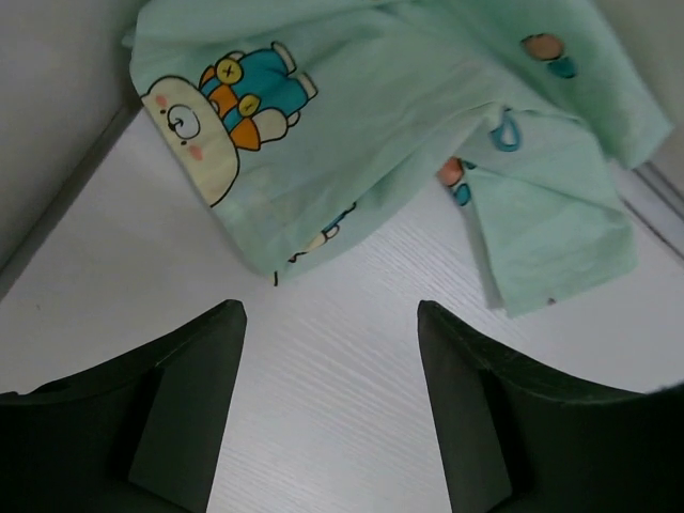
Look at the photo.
* **foreground pick, the surface at (112, 142) vs the surface at (404, 320):** The surface at (112, 142)
* **nearer item, the surface at (46, 260) vs the surface at (333, 444):** The surface at (46, 260)
* **range to the surface at (141, 22):** 20.0 cm
* **additional distance the surface at (162, 31) beyond the surface at (507, 378):** 13.0 cm
* **distance between the surface at (507, 378) and the surface at (404, 320):** 19.5 cm
* **the surface at (162, 31) to the surface at (141, 22) straight line:** 1.0 cm
